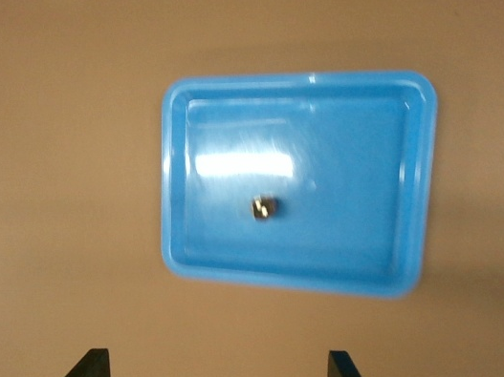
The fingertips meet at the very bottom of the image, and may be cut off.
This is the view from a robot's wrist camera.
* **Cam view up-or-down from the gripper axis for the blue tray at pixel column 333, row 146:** up
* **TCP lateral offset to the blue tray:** right 126 millimeters
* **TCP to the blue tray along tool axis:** 321 millimeters
